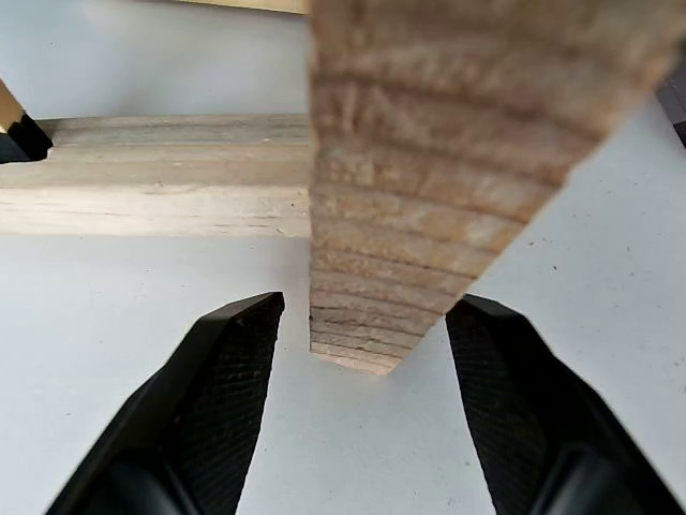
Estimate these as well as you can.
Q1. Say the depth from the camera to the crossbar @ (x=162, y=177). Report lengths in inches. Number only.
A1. 4.0

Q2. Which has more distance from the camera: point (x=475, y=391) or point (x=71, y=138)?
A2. point (x=71, y=138)

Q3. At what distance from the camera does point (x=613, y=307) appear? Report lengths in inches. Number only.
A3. 4.4

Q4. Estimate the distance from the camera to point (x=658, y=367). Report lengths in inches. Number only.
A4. 4.0

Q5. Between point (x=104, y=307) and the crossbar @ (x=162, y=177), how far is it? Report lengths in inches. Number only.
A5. 1.9

